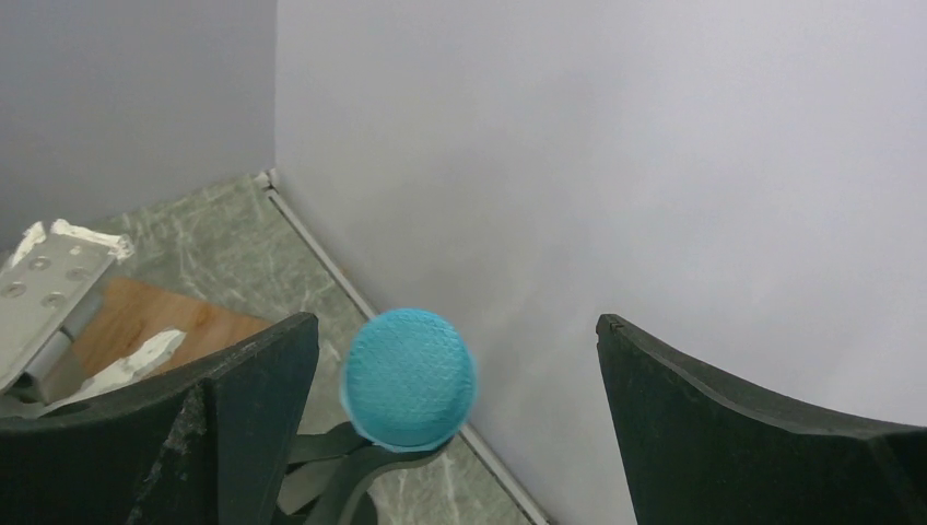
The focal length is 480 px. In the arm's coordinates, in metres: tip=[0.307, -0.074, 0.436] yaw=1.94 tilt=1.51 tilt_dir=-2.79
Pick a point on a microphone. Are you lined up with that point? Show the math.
Microphone: pixel (410, 377)
Spot straight below the gripper: (447, 331)
Gap right in the picture ≈ -0.010 m
Gap up in the picture ≈ -0.014 m
Picture right, in the arm's axes = (cos(yaw), sin(yaw)) = (cos(1.94), sin(1.94)) = (-0.361, 0.933)
Picture up, in the arm's axes = (-sin(yaw), cos(yaw)) = (-0.933, -0.361)
Move = gap right × picture right + gap up × picture up = -0.010 × (-0.361, 0.933) + (-0.014) × (-0.933, -0.361) = (0.017, -0.004) m
New position = tip + move = (0.307, -0.074) + (0.017, -0.004) = (0.324, -0.078) m
Distance to move = √(0.017² + (-0.004)²) = 0.017 m
Lined up (within 0.02 m)? 0.017 < 0.02, so yes
